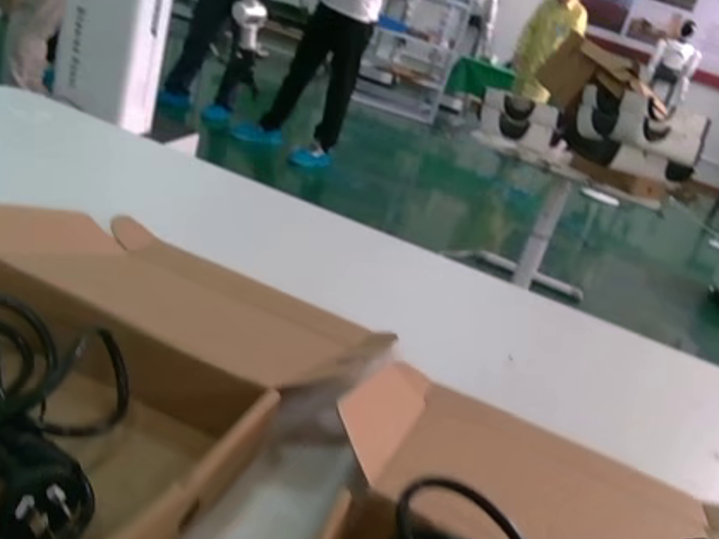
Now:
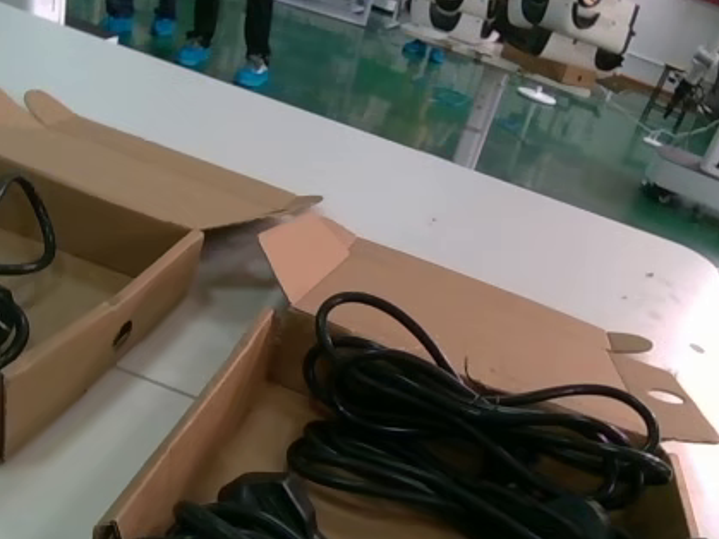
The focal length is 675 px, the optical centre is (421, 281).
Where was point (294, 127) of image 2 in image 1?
[368, 250]
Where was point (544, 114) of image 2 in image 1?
[606, 213]
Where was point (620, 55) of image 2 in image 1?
[691, 168]
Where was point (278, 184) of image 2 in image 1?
[352, 318]
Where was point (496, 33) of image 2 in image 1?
[564, 142]
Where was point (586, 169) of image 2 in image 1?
[650, 272]
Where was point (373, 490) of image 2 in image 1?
out of view
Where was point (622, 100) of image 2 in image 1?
[685, 201]
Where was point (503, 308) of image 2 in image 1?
[589, 475]
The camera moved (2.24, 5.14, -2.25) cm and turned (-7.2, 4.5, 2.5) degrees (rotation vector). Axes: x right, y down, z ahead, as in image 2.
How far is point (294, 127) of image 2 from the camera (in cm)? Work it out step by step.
Match in image 1: (368, 250)
Lens distortion: small
Without the rotation = (368, 250) rotated by (7.2, -4.5, -2.5) degrees = (310, 167)
Shift in y = 167 - 127 = 40 px
Pixels from centre = 167 - 281 = -114 px
Depth = (focal length * move down - pixels from centre * move ahead) / shift = (675 * 5.14 - (-114) * (-2.25)) / 40 = (3469.5 - 256.5) / 40 = 3213 / 40 = 80.3 cm
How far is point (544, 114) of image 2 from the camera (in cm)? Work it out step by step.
Match in image 1: (606, 213)
Lens distortion: small
Without the rotation = (606, 213) rotated by (7.2, -4.5, -2.5) degrees = (548, 121)
Shift in y = 121 - 114 = 7 px, too small to triangulate
Depth by eye: about 404.9 cm
